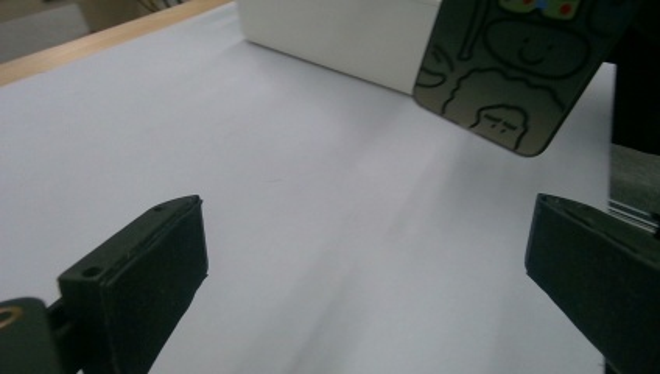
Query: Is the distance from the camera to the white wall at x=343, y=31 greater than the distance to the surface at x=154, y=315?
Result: yes
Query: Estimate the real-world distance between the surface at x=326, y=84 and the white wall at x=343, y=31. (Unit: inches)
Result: roughly 2.1 in
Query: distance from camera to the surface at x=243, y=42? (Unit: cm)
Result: roughly 40.3 cm
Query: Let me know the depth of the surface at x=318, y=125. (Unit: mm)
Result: roughly 300 mm
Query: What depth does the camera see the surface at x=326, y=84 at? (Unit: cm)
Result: roughly 34.6 cm
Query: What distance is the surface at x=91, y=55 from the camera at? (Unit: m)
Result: roughly 0.366 m
